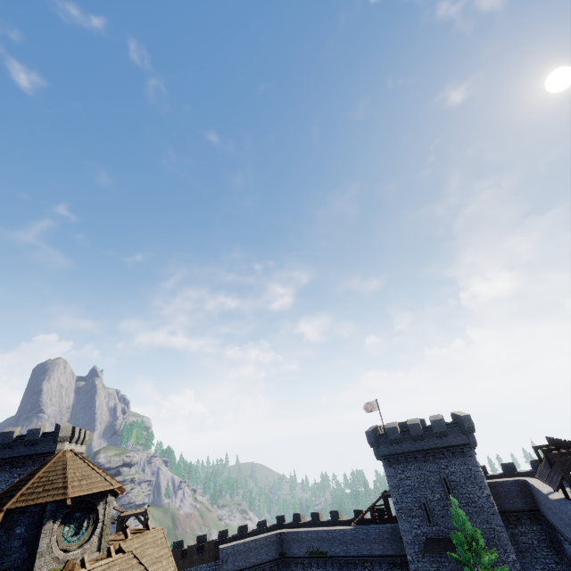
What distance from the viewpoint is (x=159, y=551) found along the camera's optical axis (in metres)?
17.4

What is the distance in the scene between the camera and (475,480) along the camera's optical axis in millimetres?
29766

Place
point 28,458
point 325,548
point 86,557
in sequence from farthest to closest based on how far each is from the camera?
point 325,548, point 28,458, point 86,557

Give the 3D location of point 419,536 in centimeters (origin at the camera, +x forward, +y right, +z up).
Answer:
(3008, 1415, -2646)

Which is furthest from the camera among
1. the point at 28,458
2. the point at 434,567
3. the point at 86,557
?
the point at 28,458

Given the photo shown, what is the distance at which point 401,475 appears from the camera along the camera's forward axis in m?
32.7

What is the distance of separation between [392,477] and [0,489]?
143 ft

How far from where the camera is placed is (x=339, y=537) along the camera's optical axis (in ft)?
117

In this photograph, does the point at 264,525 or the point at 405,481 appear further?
the point at 264,525

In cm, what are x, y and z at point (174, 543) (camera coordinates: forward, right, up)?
(3841, -1494, -3475)

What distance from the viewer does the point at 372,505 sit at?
3616cm

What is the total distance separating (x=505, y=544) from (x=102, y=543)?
34.7m

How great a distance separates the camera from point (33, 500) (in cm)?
1346

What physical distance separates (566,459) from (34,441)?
5159cm

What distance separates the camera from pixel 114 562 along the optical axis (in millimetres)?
13211

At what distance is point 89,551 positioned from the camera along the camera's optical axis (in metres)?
14.4

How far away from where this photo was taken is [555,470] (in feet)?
71.0

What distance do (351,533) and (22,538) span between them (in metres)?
35.7

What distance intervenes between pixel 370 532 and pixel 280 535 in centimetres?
1247

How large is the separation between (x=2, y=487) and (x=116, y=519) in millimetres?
12713

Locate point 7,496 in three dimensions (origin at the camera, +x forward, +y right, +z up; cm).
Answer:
(1402, -1364, -1036)

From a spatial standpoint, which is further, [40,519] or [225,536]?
[225,536]

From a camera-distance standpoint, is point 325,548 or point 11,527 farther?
point 325,548
